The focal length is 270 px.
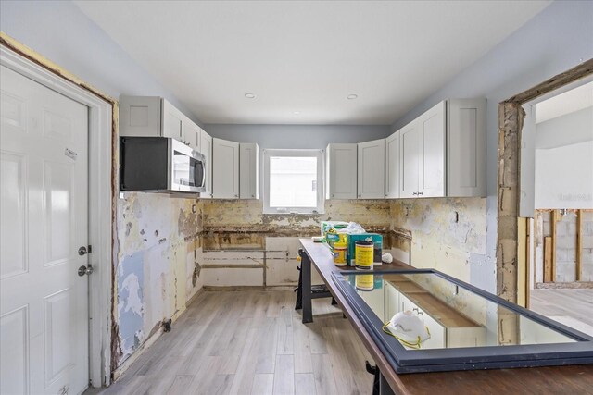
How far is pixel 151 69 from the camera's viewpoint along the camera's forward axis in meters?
2.38

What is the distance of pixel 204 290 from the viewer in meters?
4.00

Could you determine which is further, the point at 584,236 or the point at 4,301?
the point at 584,236

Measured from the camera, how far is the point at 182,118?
2488mm

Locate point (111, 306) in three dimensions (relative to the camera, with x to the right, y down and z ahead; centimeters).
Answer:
(-134, 79, 196)

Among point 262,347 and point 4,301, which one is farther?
point 262,347

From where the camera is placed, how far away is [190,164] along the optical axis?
2281 millimetres

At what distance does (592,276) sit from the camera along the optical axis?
13.4 ft

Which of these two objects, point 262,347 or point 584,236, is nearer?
point 262,347

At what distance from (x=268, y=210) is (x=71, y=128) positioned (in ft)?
8.71

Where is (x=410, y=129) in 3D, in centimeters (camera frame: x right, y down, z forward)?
(115, -69, 276)

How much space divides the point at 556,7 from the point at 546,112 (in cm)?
237

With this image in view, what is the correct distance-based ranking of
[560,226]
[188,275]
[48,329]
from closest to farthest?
[48,329] < [188,275] < [560,226]

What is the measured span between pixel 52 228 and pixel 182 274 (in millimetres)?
1808

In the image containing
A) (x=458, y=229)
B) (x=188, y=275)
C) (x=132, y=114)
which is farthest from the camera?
(x=188, y=275)

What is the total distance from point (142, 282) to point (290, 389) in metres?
1.52

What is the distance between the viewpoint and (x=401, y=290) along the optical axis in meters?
1.49

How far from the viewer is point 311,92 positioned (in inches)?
112

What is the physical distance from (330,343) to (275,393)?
0.80 m

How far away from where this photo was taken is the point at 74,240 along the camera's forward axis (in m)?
1.80

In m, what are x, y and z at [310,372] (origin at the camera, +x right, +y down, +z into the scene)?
(0.11, 1.37, 2.12)

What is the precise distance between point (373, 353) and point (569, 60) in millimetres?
1861

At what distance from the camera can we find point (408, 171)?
286cm
